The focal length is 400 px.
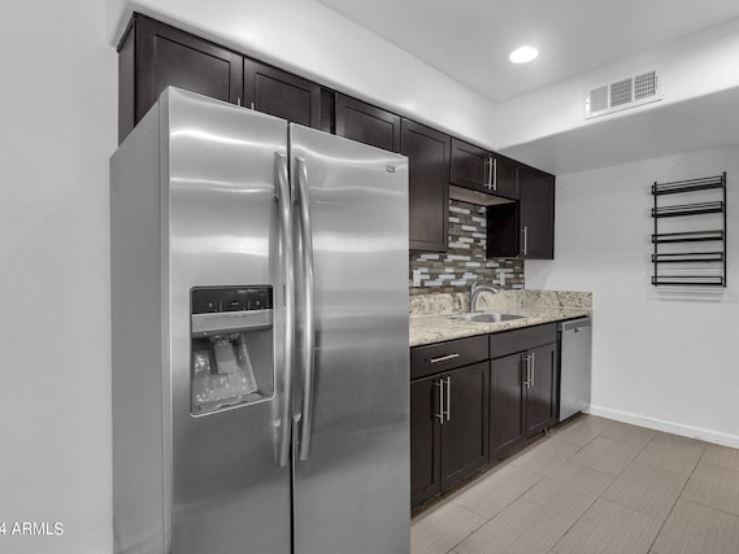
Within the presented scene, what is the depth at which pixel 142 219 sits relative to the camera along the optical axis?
4.17ft

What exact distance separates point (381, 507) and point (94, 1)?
2385mm

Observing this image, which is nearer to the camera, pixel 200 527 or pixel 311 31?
pixel 200 527

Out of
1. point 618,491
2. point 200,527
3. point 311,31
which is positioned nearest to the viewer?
point 200,527

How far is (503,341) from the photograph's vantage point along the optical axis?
8.60ft

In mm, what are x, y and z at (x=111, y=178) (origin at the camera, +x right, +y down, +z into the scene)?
(-1079, -414, 1736)

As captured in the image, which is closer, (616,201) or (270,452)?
(270,452)

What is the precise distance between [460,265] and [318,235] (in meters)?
2.24

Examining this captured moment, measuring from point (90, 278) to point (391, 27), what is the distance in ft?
6.39

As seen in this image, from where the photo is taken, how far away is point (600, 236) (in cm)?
357

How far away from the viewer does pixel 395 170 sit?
1611 millimetres

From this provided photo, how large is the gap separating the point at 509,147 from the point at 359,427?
2.48m

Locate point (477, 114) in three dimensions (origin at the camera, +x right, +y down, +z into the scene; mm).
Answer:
(798, -1196, 2938)

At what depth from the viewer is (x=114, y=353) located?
1679mm

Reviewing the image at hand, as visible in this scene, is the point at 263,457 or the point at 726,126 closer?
the point at 263,457

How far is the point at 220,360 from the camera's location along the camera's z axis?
1.26 m

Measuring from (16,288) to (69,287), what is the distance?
6.4 inches

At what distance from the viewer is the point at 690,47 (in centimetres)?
219

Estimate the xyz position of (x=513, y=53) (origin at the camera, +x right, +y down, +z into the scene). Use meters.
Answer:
(0.88, -1.36, 2.42)

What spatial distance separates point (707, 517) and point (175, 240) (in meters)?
2.82

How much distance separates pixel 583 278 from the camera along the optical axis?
12.1 feet

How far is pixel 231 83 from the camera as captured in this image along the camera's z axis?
1.74 metres

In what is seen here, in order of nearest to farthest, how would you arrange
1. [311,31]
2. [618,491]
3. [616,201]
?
[311,31] → [618,491] → [616,201]
